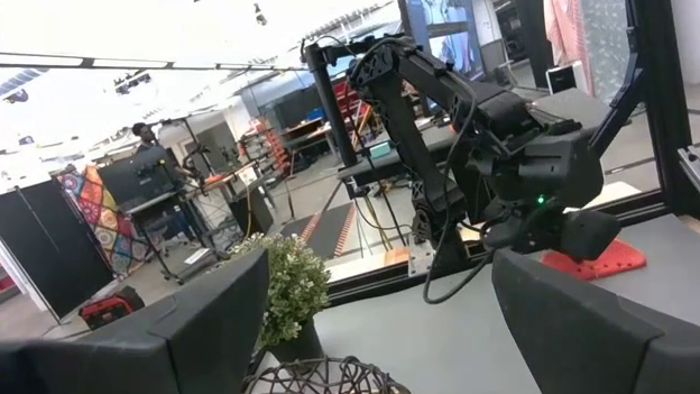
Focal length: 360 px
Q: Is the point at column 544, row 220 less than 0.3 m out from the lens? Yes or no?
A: No
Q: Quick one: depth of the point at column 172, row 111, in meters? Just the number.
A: 4.50
